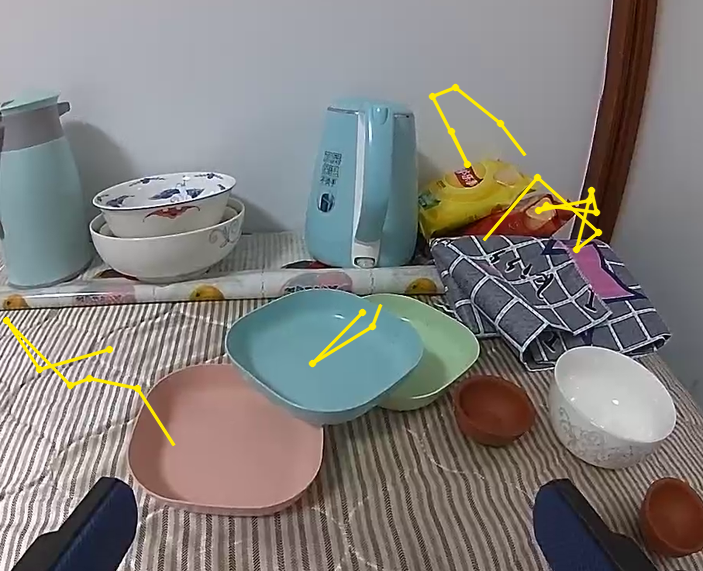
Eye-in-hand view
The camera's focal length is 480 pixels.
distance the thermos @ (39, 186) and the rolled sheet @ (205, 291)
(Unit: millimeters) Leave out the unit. 255
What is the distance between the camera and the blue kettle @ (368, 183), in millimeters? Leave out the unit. 491
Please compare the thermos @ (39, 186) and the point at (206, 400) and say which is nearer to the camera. point at (206, 400)
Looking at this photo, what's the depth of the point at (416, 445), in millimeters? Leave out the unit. 371
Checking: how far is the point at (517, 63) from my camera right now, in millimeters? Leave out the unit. 656
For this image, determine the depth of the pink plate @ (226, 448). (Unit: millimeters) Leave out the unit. 344
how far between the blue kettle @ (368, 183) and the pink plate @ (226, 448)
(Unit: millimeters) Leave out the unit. 298
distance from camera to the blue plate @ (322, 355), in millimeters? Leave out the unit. 404
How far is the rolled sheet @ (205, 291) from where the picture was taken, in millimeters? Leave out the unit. 519
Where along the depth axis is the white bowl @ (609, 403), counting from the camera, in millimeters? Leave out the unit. 393
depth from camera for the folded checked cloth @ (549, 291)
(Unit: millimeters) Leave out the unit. 533
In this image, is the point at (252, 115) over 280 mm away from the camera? Yes.
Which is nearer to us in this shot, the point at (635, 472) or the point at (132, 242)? point at (635, 472)
